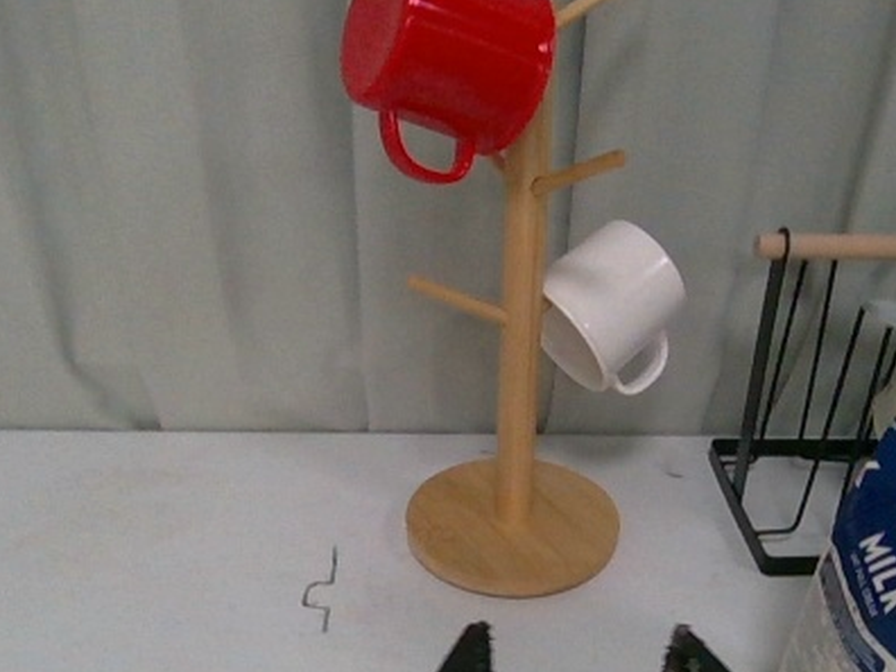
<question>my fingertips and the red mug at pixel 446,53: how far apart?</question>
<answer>About 30.9 centimetres</answer>
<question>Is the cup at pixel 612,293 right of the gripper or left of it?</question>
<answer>Right</answer>
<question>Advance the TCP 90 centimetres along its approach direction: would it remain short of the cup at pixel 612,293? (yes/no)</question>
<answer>No</answer>
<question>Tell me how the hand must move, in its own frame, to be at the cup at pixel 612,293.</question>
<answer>6.0 centimetres right; 9.7 centimetres down; 36.4 centimetres forward</answer>
